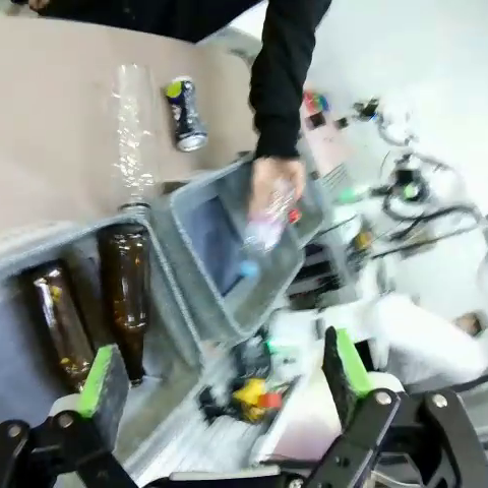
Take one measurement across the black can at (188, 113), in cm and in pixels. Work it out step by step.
Real size ≈ 4.8 cm
Edge pixels: (172, 117), (198, 111)
Size in the image = sqrt((198 - 172)^2 + (117 - 111)^2) = 27 px
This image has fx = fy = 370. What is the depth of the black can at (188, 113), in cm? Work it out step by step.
Distance = focal length * real size / size in the image = 370 * 4.8 / 27 = 65.8 cm
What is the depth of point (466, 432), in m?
0.069
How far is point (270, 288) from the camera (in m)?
0.635
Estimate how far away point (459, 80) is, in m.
2.700
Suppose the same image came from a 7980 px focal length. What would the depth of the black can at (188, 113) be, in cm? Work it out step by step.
Distance = focal length * real size / size in the image = 7980 * 4.8 / 27 = 1418.7 cm
